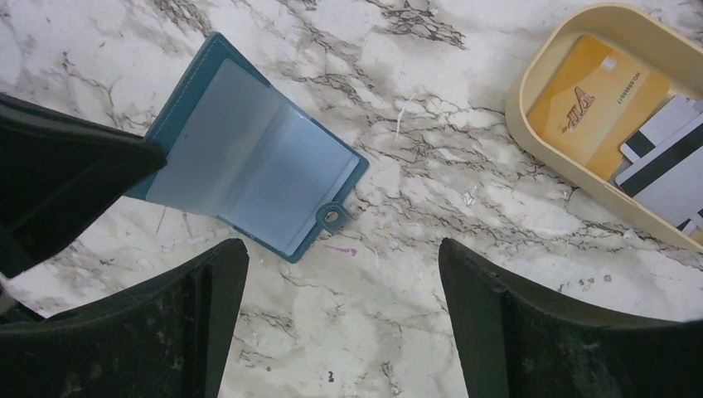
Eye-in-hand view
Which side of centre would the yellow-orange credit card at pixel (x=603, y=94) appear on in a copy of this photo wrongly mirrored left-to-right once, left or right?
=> left
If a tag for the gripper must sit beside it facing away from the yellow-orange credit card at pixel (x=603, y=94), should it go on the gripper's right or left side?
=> left
